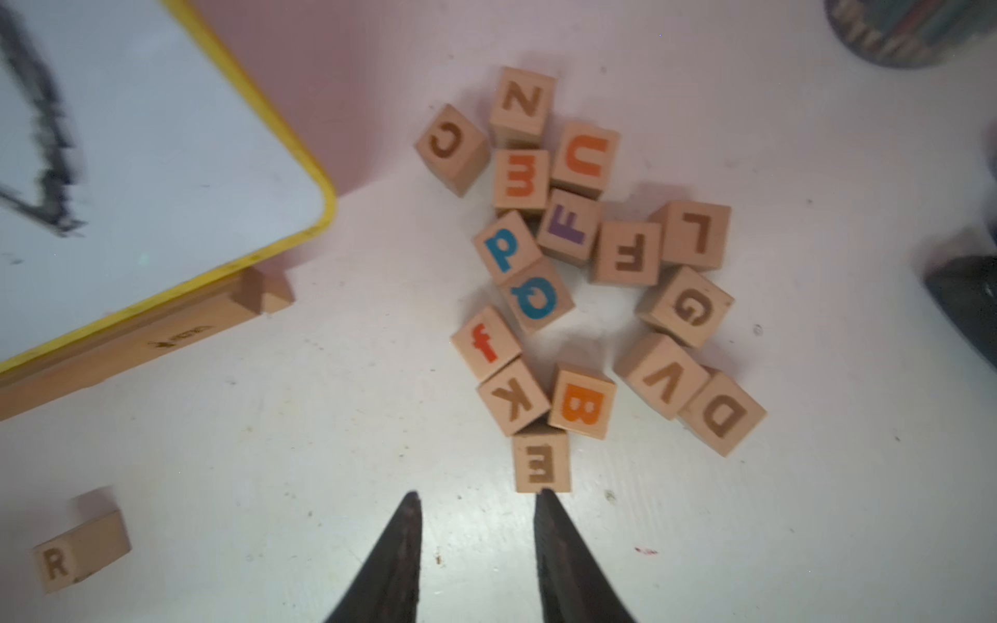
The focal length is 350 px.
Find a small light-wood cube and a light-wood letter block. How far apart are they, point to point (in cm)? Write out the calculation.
Small light-wood cube: pixel (452, 146), depth ≈ 19.9 cm
Light-wood letter block: pixel (510, 392), depth ≈ 19.1 cm
Difference across the image ≈ 13.3 cm
Depth difference = 19.9 - 19.1 = 0.8 cm
Distance = sqrt(difference across the image^2 + depth difference^2) = sqrt(13.3^2 + 0.8^2) = 13.3 cm
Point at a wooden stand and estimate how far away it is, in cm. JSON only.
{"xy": [219, 306], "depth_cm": 18.2}
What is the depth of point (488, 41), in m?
0.224
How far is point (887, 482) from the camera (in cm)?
19.6
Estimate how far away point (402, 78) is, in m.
0.232
